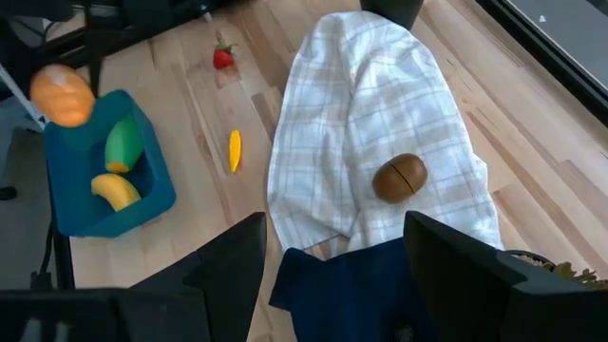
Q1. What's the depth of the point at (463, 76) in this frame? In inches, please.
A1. Approx. 18.1 in

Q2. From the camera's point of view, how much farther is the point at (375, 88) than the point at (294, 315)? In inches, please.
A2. Approx. 4.7 in

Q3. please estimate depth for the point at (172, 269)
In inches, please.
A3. Approx. 2.5 in

